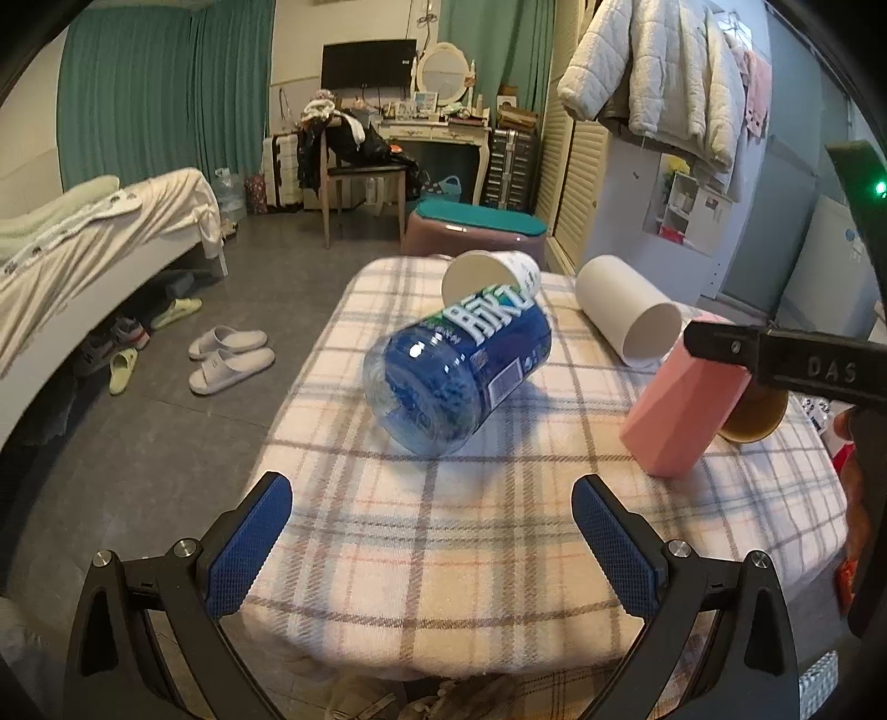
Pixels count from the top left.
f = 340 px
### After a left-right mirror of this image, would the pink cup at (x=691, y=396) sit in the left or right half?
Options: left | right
left

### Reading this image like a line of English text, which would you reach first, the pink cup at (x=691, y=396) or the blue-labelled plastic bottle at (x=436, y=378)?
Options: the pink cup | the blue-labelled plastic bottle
the blue-labelled plastic bottle

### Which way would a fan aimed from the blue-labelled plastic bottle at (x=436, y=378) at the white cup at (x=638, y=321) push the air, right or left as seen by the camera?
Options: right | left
right

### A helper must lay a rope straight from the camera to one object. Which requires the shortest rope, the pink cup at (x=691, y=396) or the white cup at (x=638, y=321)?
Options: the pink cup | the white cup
the pink cup

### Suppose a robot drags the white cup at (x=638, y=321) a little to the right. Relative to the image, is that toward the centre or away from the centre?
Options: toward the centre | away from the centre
away from the centre

